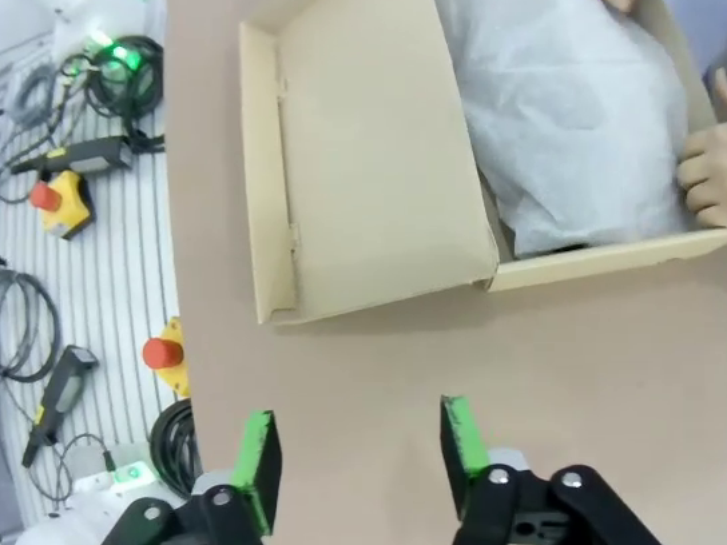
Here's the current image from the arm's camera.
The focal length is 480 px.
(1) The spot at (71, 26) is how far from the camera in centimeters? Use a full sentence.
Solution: The spot at (71, 26) is at a depth of 62.9 centimetres.
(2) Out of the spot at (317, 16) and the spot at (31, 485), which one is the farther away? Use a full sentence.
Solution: Comparing the spot at (317, 16) with the spot at (31, 485), the object at greater depth is the spot at (31, 485).
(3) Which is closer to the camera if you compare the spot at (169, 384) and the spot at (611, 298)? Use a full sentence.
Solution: Of the spot at (169, 384) and the spot at (611, 298), nearest the camera position is the spot at (611, 298).
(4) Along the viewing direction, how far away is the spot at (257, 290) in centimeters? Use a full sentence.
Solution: Looking through the camera, the spot at (257, 290) is about 42.6 centimetres away.
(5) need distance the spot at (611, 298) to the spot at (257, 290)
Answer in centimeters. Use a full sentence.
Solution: In the real scene, the spot at (611, 298) and the spot at (257, 290) are separated by 32.3 centimetres, point to point.
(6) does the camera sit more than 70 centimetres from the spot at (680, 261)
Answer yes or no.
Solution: no
